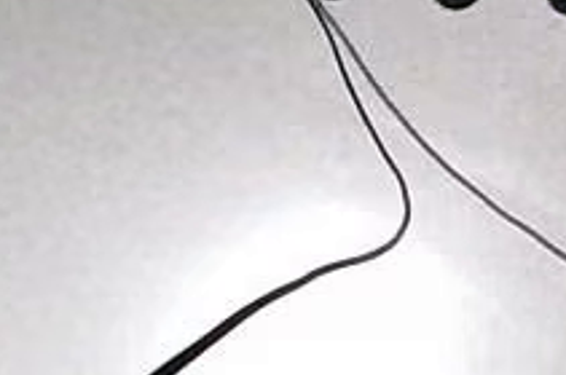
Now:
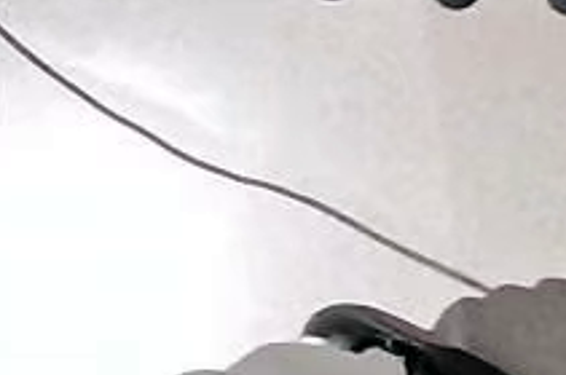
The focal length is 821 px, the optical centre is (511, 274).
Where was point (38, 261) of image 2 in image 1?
[434, 346]
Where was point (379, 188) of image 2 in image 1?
out of view
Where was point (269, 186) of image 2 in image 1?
out of view
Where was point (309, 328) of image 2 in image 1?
out of view
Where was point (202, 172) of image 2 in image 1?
out of view
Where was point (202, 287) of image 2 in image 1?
out of view
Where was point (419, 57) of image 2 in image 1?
out of view
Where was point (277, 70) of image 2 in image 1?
out of view
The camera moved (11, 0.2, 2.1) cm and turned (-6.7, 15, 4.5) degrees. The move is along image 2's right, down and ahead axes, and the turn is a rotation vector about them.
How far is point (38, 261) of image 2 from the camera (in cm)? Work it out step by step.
In image 1: (434, 346)
Lens distortion: too large to triangulate
Estimated depth ≈ 59.0 cm
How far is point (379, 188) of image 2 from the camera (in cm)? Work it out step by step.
In image 1: out of view, so can't triangulate
Estimated depth ≈ 62.2 cm
